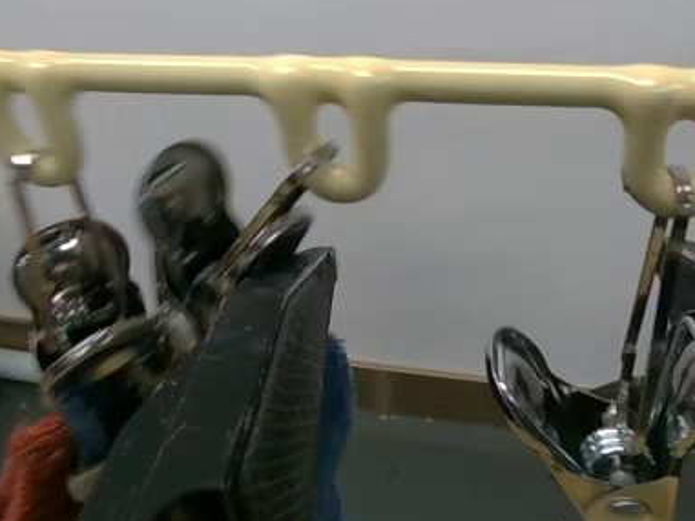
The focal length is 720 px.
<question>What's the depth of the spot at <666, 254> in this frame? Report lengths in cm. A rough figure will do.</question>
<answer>10</answer>
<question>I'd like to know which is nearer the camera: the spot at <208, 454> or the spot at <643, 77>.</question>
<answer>spot at <208, 454></answer>
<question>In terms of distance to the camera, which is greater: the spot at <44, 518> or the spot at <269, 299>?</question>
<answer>spot at <44, 518></answer>
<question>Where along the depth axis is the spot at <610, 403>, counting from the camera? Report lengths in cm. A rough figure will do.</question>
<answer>10</answer>
